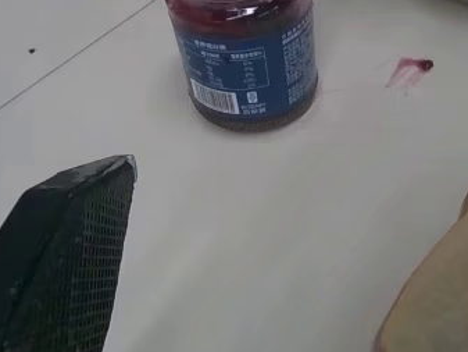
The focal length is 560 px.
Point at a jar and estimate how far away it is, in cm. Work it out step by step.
Position in the image: (240, 10)
Endpoints: (175, 31), (312, 4)
Span in pixels = sqrt((312 - 175)^2 + (31 - 4)^2) = 140 px
Physical span ≈ 5.3 cm
Distance = focal length * physical span / span in pixels = 560 * 5.3 / 140 = 21.2 cm
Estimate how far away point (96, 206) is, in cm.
8.2
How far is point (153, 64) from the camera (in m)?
0.284
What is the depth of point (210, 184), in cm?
22.6
